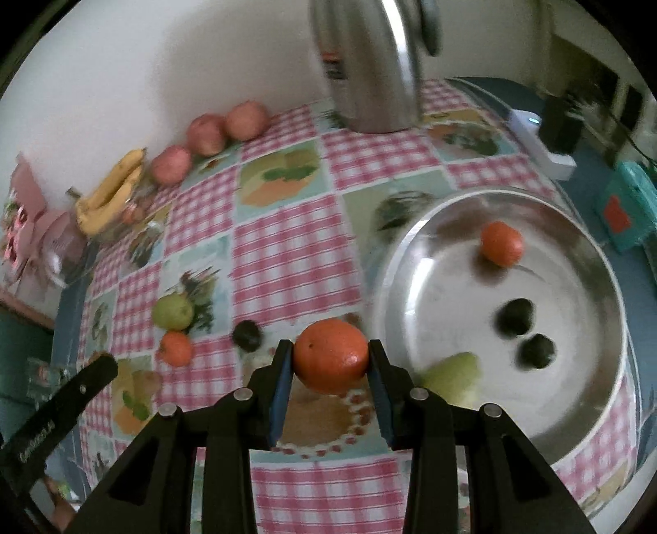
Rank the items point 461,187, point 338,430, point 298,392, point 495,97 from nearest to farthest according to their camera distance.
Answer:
point 338,430 → point 298,392 → point 461,187 → point 495,97

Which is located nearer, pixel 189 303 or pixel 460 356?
pixel 460 356

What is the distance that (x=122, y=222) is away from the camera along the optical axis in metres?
0.35

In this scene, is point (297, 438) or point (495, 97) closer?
point (297, 438)

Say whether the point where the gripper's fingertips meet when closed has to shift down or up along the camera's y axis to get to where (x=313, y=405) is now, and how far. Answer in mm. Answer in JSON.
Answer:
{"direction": "down", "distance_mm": 59}

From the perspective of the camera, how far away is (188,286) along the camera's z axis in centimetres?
26.1

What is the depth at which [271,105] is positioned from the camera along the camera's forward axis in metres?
0.36

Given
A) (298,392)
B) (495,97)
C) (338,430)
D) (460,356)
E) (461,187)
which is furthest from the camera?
(495,97)

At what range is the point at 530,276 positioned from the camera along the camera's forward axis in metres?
0.17

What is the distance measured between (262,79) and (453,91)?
1.054 ft

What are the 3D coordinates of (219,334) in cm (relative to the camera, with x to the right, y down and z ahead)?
(-10.4, 5.0, 22.5)

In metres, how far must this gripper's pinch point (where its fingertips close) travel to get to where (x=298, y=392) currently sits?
0.08

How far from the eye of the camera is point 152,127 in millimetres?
323

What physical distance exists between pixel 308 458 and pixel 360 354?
12.4cm

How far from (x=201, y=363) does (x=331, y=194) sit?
0.22 meters

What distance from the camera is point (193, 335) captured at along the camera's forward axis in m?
0.23

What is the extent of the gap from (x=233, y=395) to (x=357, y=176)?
0.24m

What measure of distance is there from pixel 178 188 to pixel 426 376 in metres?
0.45

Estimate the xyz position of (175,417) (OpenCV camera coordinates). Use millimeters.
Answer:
(-50, 44, 63)

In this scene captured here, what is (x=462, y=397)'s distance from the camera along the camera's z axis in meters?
0.13

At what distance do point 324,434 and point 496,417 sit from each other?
0.14 metres

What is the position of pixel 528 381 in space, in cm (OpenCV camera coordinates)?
(15.7, 7.7, 13.8)

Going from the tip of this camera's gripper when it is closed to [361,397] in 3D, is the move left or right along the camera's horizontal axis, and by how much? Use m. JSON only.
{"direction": "right", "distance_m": 0.024}

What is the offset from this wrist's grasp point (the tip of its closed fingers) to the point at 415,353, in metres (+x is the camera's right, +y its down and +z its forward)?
(0.064, 0.015, 0.043)

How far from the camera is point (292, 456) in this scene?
164 millimetres

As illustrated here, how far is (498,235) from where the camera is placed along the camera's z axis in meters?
0.16

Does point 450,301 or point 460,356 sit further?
point 450,301
